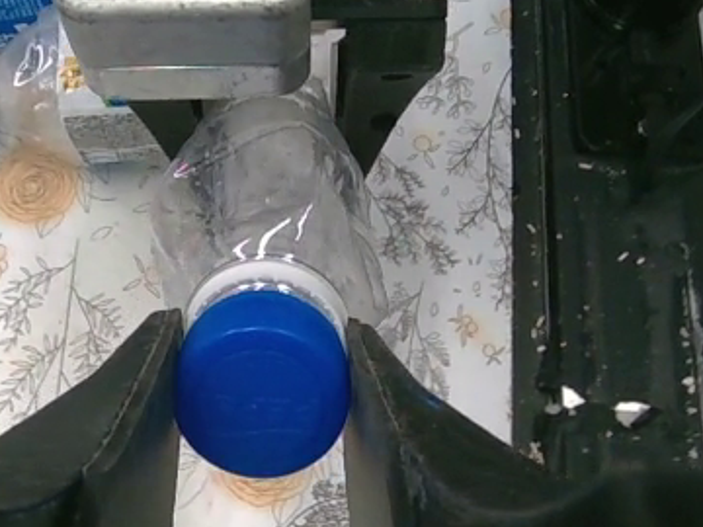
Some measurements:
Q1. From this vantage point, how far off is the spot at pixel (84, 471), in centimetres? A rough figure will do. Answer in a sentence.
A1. In this image, the depth of the spot at pixel (84, 471) is roughly 7 centimetres.

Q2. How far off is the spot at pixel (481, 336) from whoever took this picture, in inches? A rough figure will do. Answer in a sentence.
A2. From where the picture was taken, the spot at pixel (481, 336) is about 14 inches away.

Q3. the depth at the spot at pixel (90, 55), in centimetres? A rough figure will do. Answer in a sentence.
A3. The camera is separated from the spot at pixel (90, 55) by 12 centimetres.

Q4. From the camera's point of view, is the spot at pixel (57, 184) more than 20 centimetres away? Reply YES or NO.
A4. YES

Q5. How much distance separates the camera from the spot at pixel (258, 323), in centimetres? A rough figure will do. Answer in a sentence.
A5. The distance between the lens and the spot at pixel (258, 323) is 12 centimetres.

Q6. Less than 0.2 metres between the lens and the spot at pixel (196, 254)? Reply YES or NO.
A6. YES

